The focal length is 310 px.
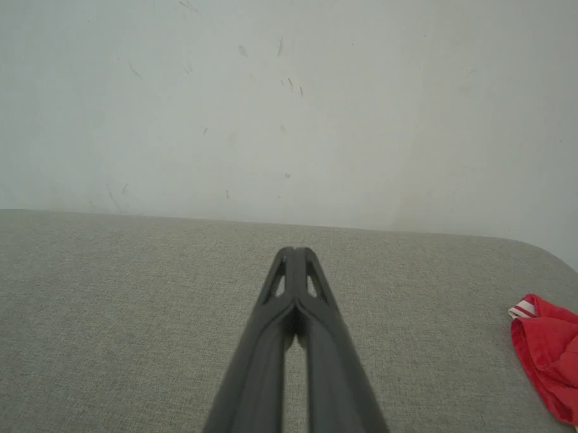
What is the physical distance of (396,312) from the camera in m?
0.315

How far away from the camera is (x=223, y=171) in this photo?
63.3 cm

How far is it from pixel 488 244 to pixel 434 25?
1.130 ft

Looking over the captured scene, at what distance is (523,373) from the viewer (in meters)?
0.255

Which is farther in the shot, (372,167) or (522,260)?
(372,167)

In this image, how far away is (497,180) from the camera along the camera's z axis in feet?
1.835

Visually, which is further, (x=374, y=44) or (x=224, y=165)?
(x=224, y=165)

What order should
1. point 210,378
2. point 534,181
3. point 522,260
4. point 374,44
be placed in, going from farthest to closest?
1. point 534,181
2. point 374,44
3. point 522,260
4. point 210,378

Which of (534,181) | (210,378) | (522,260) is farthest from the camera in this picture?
(534,181)

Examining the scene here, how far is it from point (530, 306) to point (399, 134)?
34.5cm

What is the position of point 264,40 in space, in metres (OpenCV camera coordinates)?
(-0.039, -0.287, 0.508)

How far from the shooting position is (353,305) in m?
0.325

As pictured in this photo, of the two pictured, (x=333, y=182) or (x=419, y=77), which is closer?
(x=419, y=77)

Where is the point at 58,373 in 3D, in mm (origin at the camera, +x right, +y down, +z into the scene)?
(-188, 129, 254)

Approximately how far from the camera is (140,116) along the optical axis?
603 millimetres

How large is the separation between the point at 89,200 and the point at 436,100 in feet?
2.441

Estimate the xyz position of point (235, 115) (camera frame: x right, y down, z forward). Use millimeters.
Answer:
(-98, -185, 574)

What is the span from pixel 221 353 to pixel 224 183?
0.423 metres

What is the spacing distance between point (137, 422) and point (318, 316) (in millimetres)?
226

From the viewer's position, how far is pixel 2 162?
0.701 m

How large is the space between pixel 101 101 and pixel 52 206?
1.034 ft

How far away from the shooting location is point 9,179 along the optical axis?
0.720m

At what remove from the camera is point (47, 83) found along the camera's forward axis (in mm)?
596
